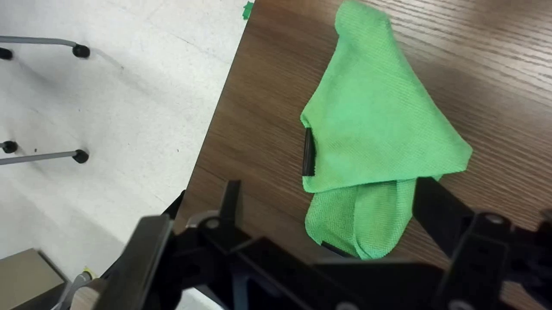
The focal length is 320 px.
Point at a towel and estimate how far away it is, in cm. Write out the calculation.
Position in the image: (379, 116)
Edge pixels: (345, 252), (410, 65)
Apparent size = sqrt((410 - 345)^2 + (252 - 65)^2) = 198 px
Real size: about 18.6 cm
Distance = focal length * real size / apparent size = 320 * 18.6 / 198 = 30.1 cm
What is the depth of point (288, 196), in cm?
34.0
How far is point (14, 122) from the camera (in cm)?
153.7
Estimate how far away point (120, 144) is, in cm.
131.7
